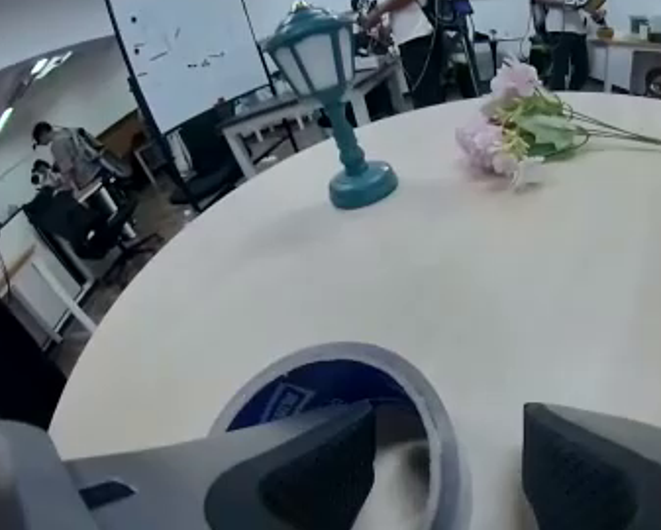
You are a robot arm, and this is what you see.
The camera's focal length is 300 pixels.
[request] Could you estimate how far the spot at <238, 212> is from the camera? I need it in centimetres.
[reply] From where the picture was taken, the spot at <238, 212> is about 42.5 centimetres away.
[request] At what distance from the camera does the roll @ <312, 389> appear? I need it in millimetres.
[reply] The roll @ <312, 389> is at a depth of 120 millimetres.
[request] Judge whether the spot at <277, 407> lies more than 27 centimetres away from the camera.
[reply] No
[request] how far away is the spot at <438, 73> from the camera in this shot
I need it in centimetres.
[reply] Along the camera's viewing axis, the spot at <438, 73> is 129.6 centimetres out.
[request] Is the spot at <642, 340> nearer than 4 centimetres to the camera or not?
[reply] No
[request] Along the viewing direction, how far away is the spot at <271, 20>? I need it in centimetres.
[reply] The spot at <271, 20> sits 386.0 centimetres from the camera.
